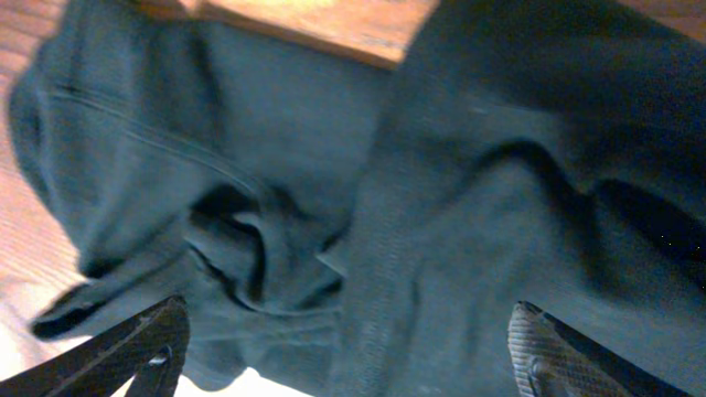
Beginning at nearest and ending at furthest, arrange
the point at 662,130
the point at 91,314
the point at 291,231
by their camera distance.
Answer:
1. the point at 662,130
2. the point at 291,231
3. the point at 91,314

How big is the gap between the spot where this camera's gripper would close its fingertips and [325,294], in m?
0.078

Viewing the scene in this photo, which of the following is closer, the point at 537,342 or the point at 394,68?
the point at 537,342

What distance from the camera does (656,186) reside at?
12.4 cm

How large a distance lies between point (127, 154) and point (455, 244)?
0.541 feet

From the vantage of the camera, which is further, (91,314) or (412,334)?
(91,314)

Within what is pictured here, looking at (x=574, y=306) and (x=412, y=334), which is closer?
(x=574, y=306)

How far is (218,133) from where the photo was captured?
181 millimetres

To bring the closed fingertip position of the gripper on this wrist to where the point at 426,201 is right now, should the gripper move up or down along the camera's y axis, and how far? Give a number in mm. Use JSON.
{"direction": "up", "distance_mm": 33}

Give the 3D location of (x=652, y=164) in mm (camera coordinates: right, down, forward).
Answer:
(106, -11, 124)

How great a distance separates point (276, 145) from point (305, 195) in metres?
0.030

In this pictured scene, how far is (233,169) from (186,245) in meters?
0.048

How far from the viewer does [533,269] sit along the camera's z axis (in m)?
0.134

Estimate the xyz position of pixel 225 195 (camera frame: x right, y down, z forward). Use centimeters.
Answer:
(-6.5, 0.0, 18.8)

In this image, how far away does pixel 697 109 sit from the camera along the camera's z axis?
117 mm

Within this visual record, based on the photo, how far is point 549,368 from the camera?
76mm

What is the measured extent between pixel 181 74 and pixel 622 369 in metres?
0.195

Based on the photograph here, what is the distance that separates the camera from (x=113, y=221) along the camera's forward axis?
20.2cm

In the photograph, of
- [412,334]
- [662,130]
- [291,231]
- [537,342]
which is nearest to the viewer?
[537,342]

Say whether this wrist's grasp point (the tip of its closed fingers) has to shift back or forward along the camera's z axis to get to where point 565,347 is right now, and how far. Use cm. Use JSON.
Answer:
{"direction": "back", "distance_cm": 2.4}

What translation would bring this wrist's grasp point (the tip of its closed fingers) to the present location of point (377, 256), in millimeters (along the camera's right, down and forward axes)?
(12, -10, 54)

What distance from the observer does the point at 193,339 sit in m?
0.192

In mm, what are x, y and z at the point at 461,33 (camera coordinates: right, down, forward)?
(43, -63, 137)

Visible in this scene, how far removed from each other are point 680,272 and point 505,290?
5.5 centimetres

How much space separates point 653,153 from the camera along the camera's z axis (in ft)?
0.407

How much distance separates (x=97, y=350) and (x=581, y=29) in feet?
0.550

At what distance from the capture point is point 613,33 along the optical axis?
0.122 meters
